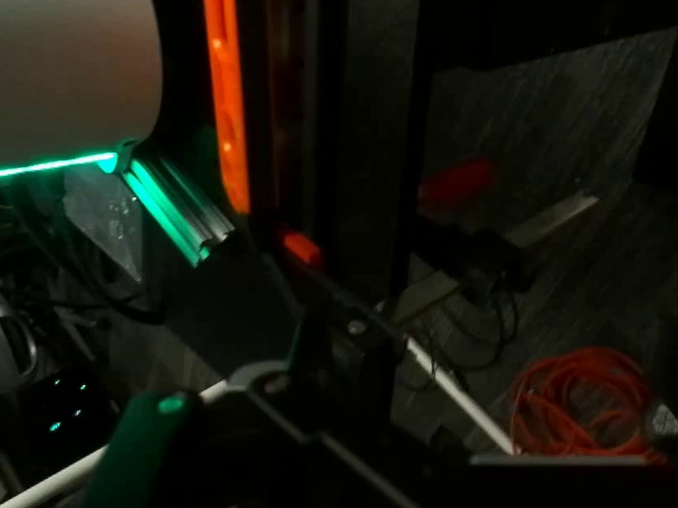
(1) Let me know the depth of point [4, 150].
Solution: 32.0cm
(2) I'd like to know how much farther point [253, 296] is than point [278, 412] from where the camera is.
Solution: 29.6cm
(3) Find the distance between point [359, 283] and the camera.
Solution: 31.6cm
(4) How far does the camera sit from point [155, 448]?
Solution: 9.8cm
